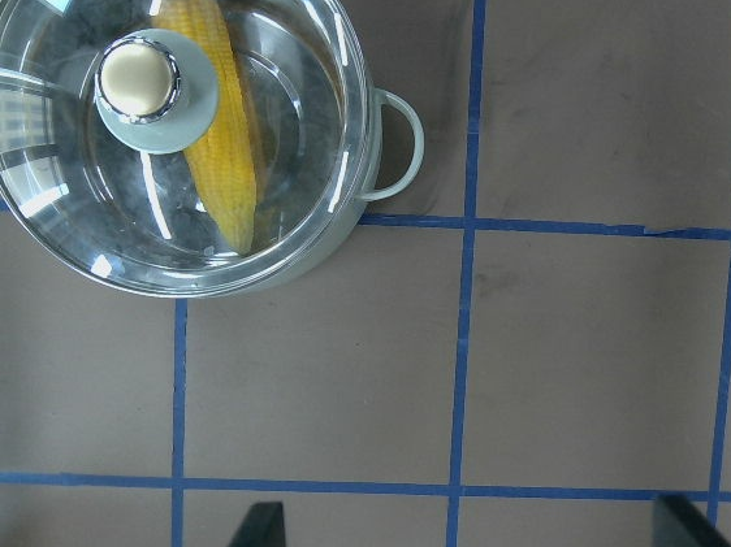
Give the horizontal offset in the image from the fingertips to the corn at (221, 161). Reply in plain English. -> The left/right gap between the gripper fingers and the corn at (221, 161) measures 14.9 centimetres to the left.
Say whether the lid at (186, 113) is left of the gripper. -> Yes.
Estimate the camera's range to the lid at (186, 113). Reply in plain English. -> The camera is separated from the lid at (186, 113) by 33.1 centimetres.
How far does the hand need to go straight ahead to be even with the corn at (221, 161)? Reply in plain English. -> Ignoring sideways offset, the corn at (221, 161) is ahead of the fingertips along the approach axis by 26.7 centimetres.
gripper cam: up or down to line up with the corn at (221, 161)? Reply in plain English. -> In the wrist camera image, pointing straight at the corn at (221, 161) requires the gripper to move up.
